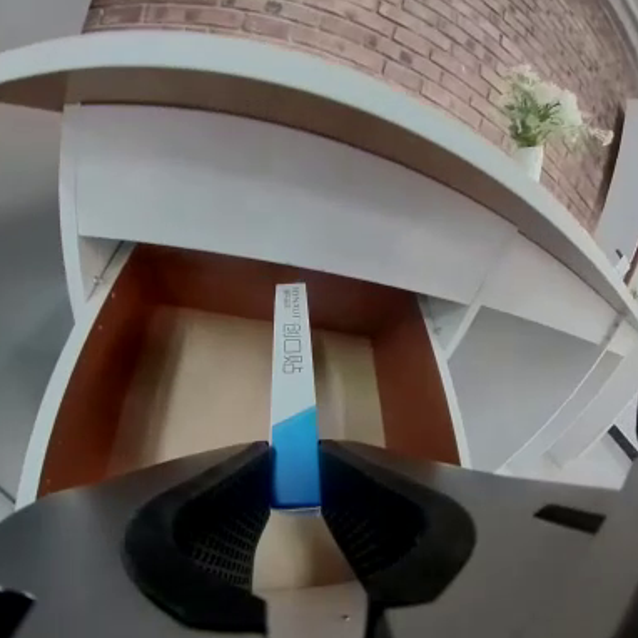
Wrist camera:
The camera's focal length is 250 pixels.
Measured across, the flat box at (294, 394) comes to 2.2 cm.
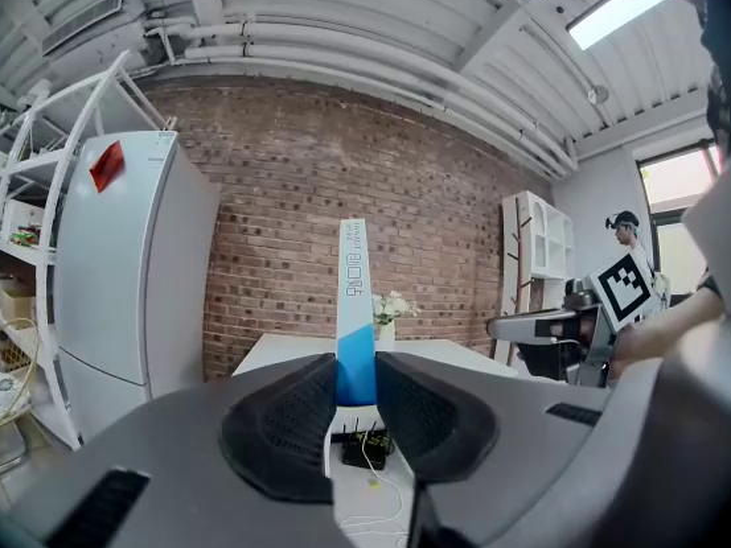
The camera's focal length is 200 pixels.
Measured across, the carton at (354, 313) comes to 2.2 cm.
